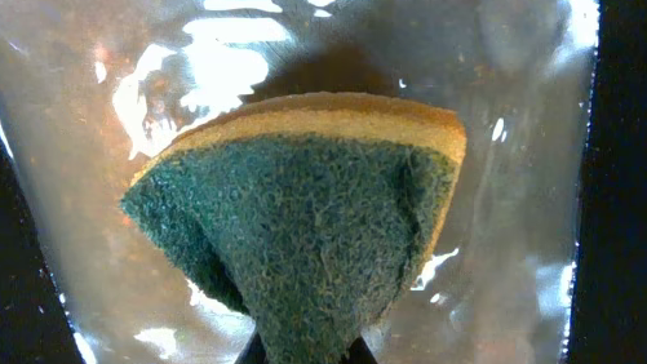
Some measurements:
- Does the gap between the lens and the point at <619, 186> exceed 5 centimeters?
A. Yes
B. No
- A
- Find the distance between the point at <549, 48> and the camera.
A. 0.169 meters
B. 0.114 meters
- B
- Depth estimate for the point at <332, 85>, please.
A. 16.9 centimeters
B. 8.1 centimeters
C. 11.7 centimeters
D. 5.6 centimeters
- C
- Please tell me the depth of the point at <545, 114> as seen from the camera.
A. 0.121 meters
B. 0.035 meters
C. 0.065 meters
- A
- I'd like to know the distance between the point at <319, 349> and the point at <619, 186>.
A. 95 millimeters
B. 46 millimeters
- A
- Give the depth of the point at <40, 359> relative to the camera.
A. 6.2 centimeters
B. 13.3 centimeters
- B
